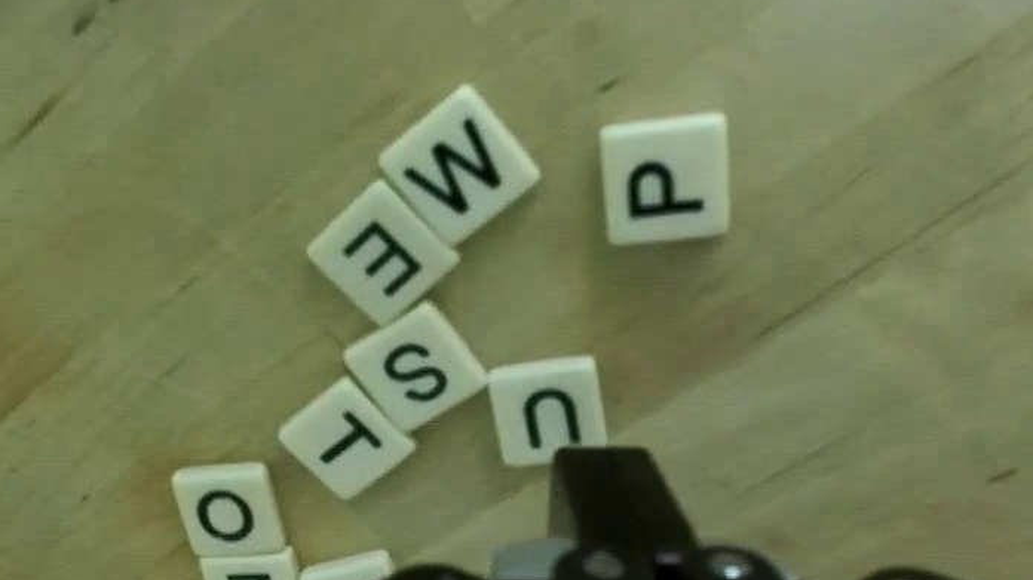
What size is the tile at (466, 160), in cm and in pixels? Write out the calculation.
True span ≈ 1.9 cm
Endpoints: (411, 206), (506, 128)
Span in pixels = sqrt((506 - 411)^2 + (206 - 128)^2) = 123 px
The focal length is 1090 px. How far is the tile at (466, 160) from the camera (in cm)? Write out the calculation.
Depth = focal length * true span / span in pixels = 1090 * 1.9 / 123 = 16.8 cm
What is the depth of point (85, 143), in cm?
18.0
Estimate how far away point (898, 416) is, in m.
0.186
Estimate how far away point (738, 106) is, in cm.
16.4
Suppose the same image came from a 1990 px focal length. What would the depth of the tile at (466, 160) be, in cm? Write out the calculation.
Depth = focal length * true span / span in pixels = 1990 * 1.9 / 123 = 30.7 cm
